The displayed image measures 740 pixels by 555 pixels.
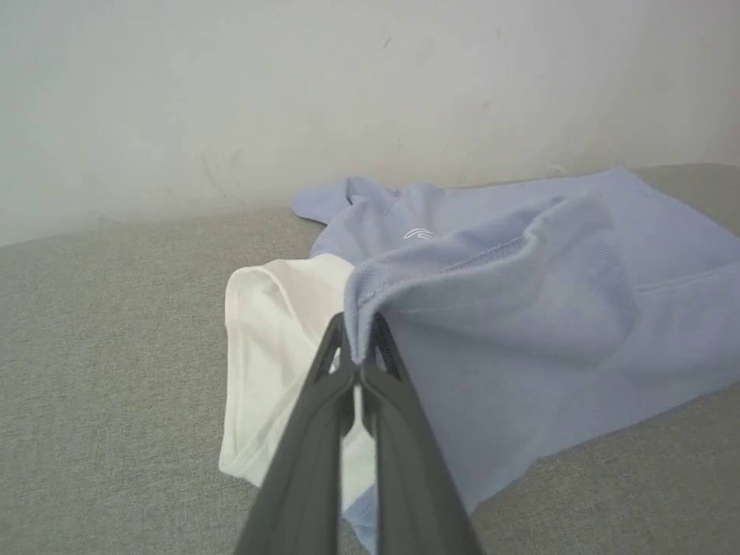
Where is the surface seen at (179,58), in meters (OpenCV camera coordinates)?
(-0.208, -0.239, 0.401)

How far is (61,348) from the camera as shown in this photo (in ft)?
0.890

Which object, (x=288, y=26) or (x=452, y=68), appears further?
(x=452, y=68)

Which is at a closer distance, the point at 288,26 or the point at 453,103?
the point at 288,26

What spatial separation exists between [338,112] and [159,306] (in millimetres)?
331

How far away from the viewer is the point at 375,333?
0.091m

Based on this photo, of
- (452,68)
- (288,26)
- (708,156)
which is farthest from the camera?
(708,156)

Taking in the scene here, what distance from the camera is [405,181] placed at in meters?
0.599

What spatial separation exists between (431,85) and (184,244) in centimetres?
36.6

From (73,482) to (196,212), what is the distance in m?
0.410

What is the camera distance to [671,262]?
33.1 cm

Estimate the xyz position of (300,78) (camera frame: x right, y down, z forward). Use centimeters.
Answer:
(-8.5, -24.0, 44.8)

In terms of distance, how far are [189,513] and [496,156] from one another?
599 mm

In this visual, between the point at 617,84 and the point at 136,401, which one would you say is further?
the point at 617,84

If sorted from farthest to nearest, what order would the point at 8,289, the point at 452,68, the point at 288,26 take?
the point at 452,68 → the point at 288,26 → the point at 8,289

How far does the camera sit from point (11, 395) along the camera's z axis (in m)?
0.245

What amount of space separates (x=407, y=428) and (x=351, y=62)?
479mm

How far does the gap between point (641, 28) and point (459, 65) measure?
27.4 centimetres

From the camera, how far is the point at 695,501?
20.9cm

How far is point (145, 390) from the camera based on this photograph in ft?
0.810

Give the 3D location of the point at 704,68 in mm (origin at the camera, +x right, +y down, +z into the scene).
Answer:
(537, -336, 574)

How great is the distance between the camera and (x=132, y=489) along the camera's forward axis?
206mm

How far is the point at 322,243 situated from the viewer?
32.2cm
